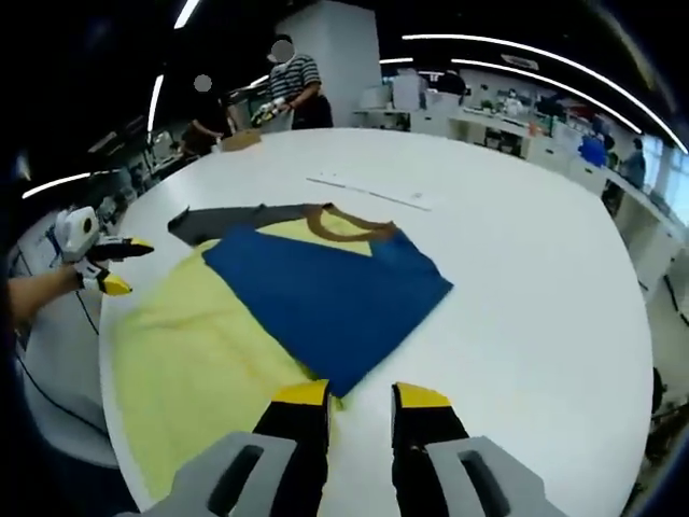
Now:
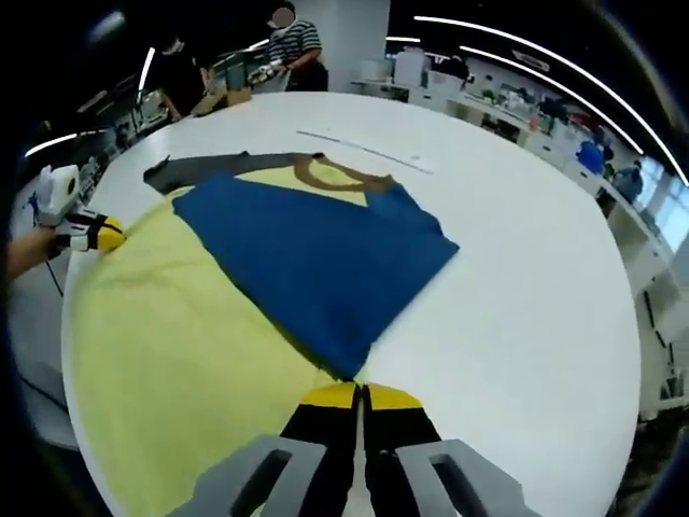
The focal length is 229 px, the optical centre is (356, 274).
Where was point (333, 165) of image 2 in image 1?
[341, 215]
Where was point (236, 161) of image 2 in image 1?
[255, 213]
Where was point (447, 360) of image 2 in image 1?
[438, 383]
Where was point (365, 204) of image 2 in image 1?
[370, 253]
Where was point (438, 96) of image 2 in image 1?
[438, 115]
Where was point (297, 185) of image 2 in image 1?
[310, 238]
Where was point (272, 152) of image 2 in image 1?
[287, 203]
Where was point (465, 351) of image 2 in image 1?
[455, 375]
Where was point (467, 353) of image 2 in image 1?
[457, 377]
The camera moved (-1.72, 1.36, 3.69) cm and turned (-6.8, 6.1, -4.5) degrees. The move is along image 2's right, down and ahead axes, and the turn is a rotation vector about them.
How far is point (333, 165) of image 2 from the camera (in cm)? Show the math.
Match in image 1: (341, 215)
Lens distortion: too large to triangulate
Depth: about 26.9 cm
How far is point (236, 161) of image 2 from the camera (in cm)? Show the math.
Match in image 1: (255, 213)
Lens distortion: too large to triangulate
Depth: about 29.0 cm
